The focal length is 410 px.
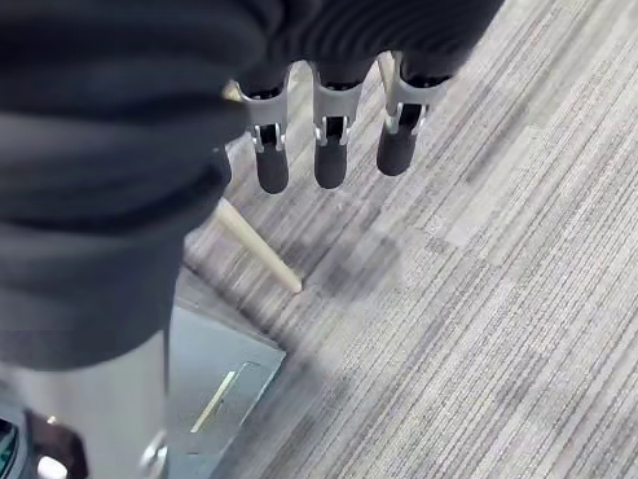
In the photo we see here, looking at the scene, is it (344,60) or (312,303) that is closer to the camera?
(344,60)

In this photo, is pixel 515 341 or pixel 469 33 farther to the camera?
pixel 515 341

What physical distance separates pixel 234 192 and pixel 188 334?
1.420 feet

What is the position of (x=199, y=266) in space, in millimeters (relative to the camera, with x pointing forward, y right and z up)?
(735, -221, -49)

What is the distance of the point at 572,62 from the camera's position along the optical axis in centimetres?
69.8

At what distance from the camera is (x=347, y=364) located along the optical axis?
595 millimetres

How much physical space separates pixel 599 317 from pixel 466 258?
0.533 feet

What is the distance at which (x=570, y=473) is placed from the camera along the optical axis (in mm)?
495

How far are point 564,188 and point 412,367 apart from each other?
326 mm

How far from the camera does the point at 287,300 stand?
2.158 feet

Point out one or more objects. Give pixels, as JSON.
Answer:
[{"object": "light wooden leg", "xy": [254, 246]}]

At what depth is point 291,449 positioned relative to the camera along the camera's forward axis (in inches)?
22.30

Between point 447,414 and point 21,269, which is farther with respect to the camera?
point 447,414

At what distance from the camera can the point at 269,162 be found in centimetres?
15.6

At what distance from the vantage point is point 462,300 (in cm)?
59.4

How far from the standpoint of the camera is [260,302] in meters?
0.670

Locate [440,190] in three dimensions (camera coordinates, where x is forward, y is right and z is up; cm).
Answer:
(66.8, 18.5, 7.5)

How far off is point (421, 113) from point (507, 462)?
51.3 centimetres
